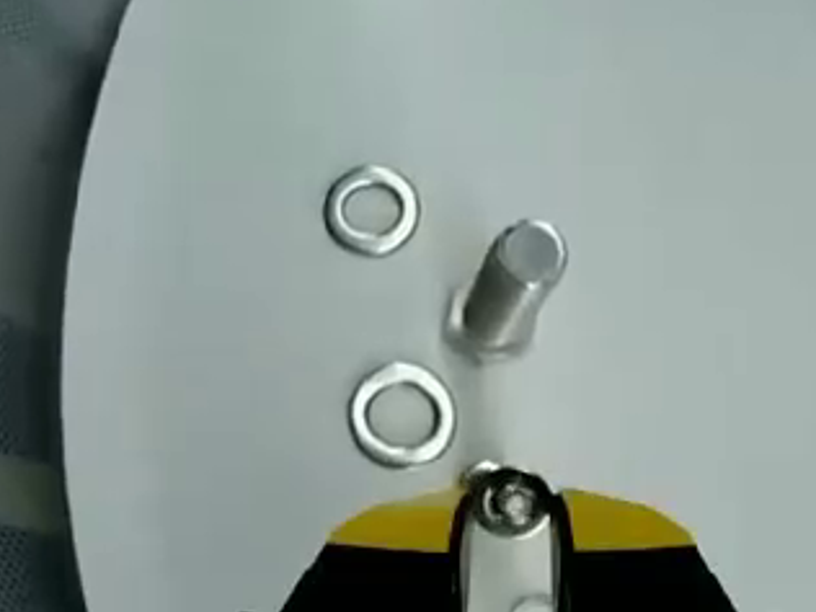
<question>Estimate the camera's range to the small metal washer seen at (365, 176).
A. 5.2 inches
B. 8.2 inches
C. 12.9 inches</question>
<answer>B. 8.2 inches</answer>
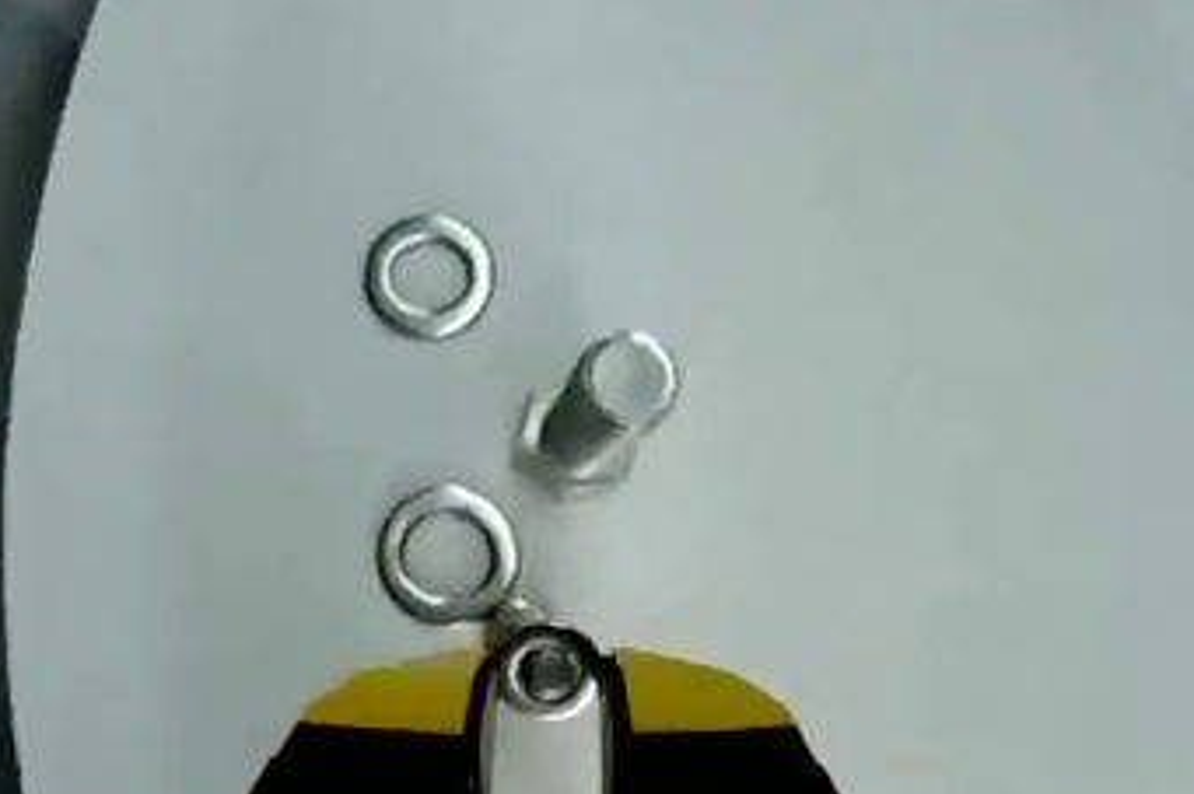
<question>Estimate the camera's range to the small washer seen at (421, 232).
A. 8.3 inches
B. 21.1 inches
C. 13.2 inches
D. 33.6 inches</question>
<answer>A. 8.3 inches</answer>
